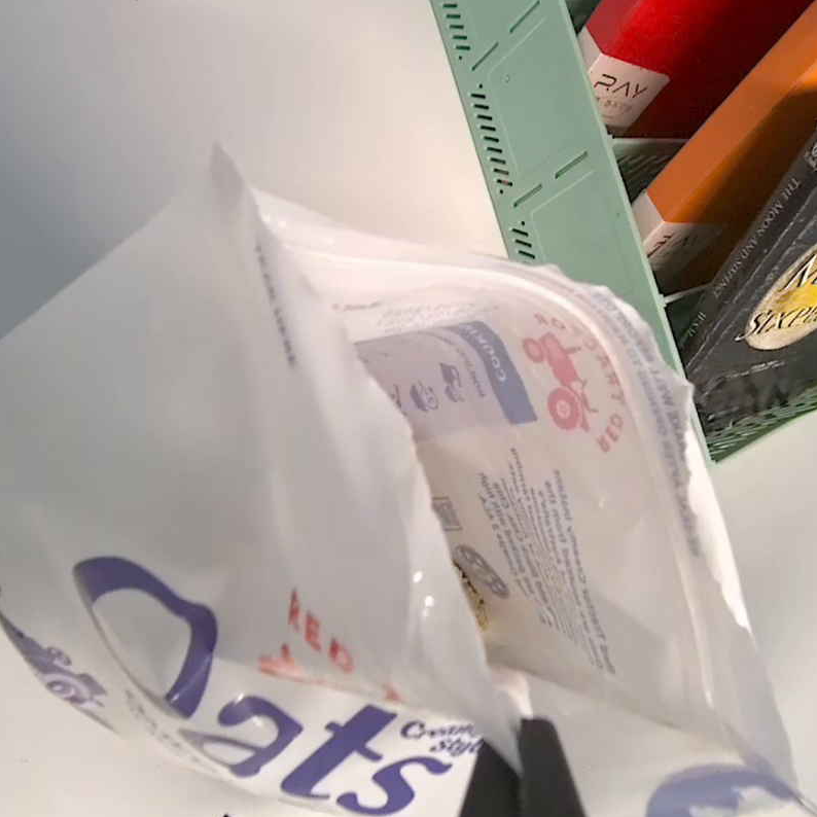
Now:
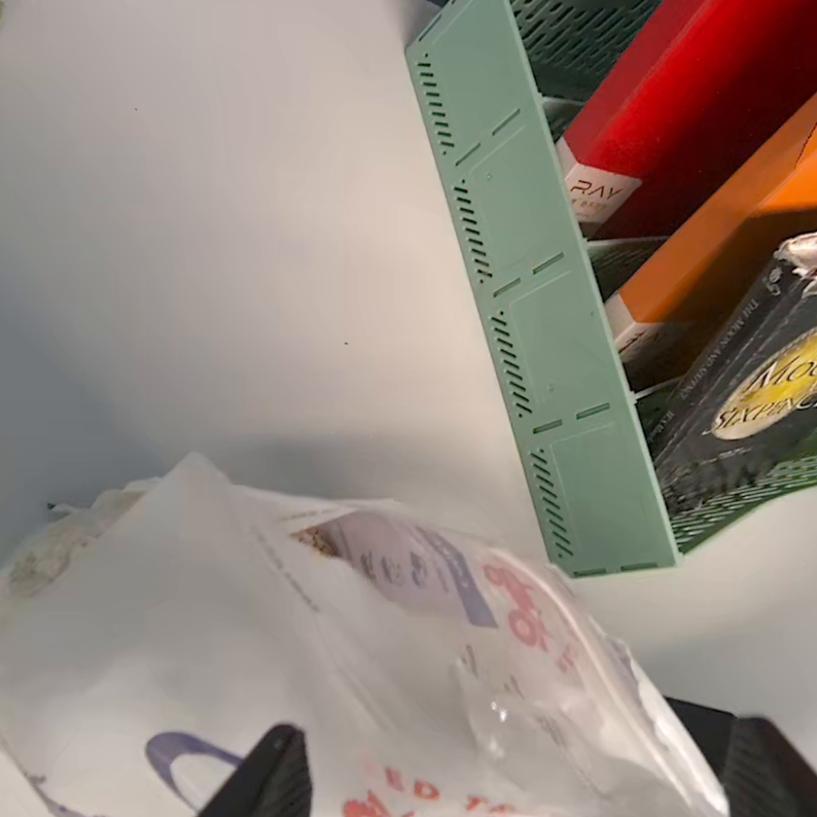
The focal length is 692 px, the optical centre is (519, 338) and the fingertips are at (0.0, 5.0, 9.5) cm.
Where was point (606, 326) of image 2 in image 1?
[633, 228]
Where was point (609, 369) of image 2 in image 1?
[637, 272]
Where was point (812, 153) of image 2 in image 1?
out of view
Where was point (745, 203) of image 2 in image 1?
[784, 78]
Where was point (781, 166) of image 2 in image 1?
out of view
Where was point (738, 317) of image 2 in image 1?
[776, 200]
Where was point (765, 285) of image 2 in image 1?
[806, 161]
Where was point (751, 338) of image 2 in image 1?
[791, 222]
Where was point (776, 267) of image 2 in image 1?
out of view
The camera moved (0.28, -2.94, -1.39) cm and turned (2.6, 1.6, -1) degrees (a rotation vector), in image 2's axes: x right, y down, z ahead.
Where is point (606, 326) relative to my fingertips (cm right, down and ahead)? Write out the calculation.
Match in image 1: (633, 228)
Lens distortion: small, but non-square pixels can throw off triangulation
Depth ~ 35.5 cm
Right of the camera = (x - centre x) * depth / focal length = (606 - 519) * 35.5 / 692 = 4.5 cm
Down from the camera = (y - centre y) * depth / focal length = (326 - 338) * 35.5 / 692 = -0.6 cm
From the fingertips = (right, down, depth) - fingertips = (4.5, -0.6, 35.5) - (0.0, 5.0, 9.5) = (4.5, -5.6, 26.0) cm
Between the fingers? no
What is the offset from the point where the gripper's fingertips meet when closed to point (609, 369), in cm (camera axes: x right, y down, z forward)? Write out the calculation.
Match in image 1: (637, 272)
Lens distortion: small, but non-square pixels can throw off triangulation
Depth ~ 35.5 cm
Right of the camera = (x - centre x) * depth / focal length = (609 - 519) * 35.5 / 692 = 4.6 cm
Down from the camera = (y - centre y) * depth / focal length = (369 - 338) * 35.5 / 692 = 1.6 cm
From the fingertips = (right, down, depth) - fingertips = (4.6, 1.6, 35.5) - (0.0, 5.0, 9.5) = (4.6, -3.4, 26.0) cm
Between the fingers? no
